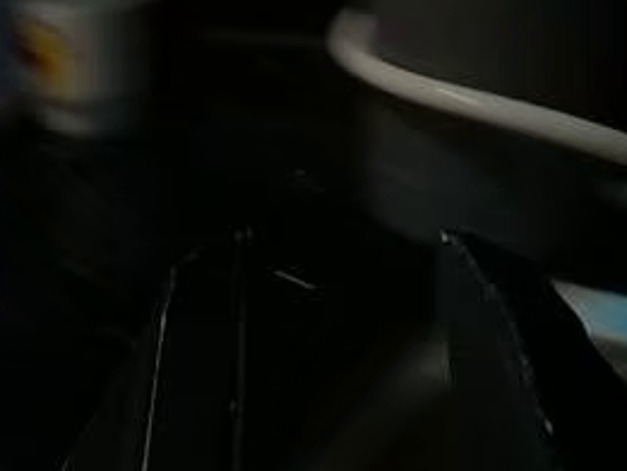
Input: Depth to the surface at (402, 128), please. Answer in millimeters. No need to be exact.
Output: I'd say 417 millimetres.
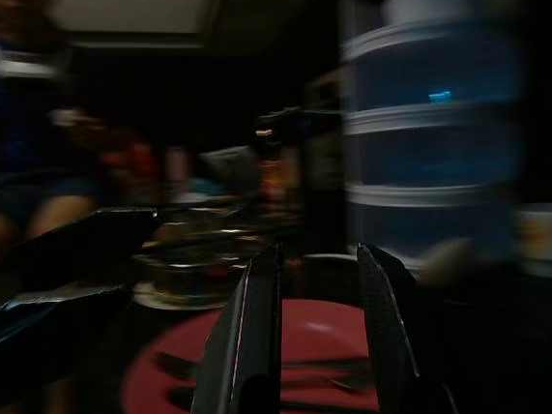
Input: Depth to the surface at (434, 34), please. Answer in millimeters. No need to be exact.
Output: I'd say 478 millimetres.
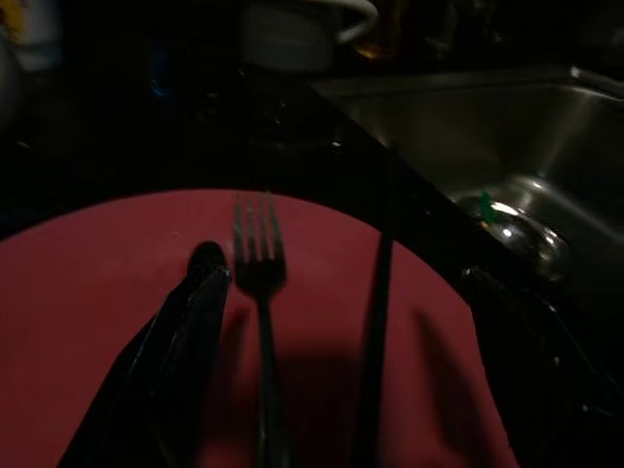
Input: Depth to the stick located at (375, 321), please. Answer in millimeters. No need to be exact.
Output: I'd say 158 millimetres.
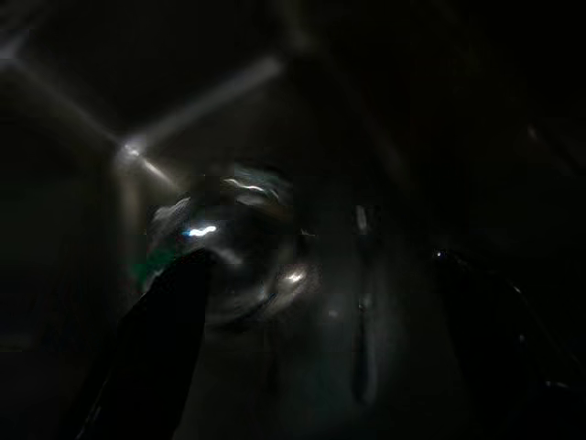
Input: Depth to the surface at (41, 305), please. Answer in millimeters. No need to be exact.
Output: I'd say 309 millimetres.
